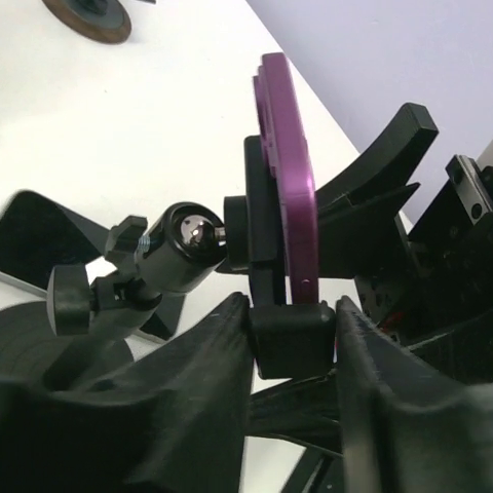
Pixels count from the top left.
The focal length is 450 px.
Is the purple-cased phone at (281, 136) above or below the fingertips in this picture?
In the picture, the purple-cased phone at (281, 136) is above the fingertips.
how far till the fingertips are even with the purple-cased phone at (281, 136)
Close to 13 millimeters.
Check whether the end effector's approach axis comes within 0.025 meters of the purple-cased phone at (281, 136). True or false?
False.
